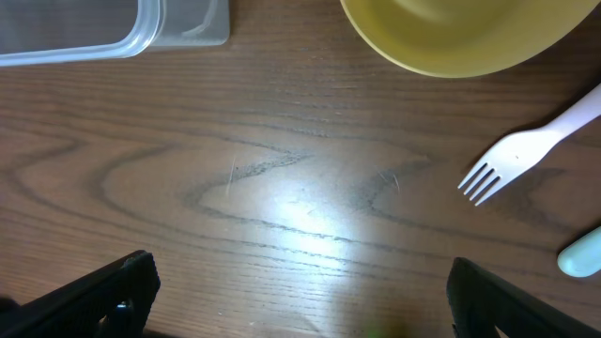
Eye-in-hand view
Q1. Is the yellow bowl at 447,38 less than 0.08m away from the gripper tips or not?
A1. no

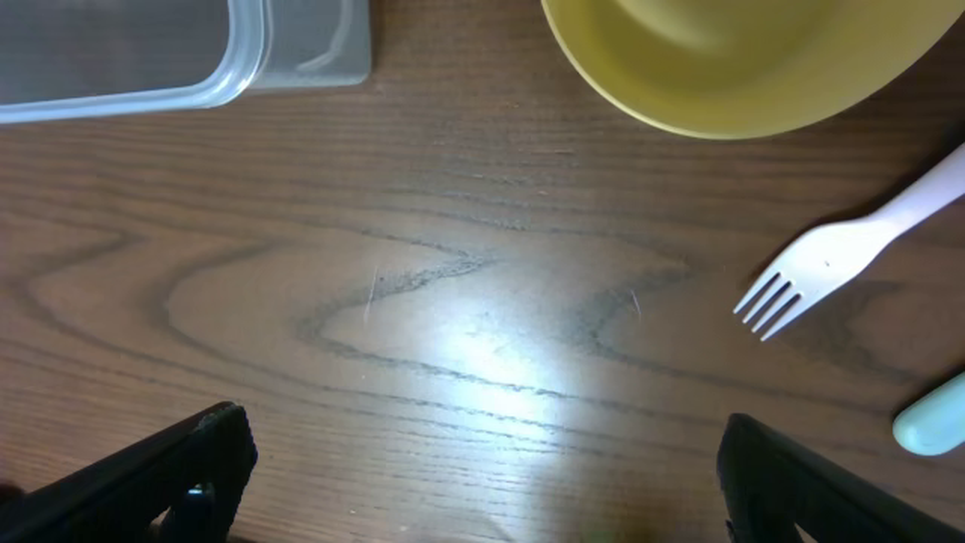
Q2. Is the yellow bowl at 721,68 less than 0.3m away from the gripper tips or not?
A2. yes

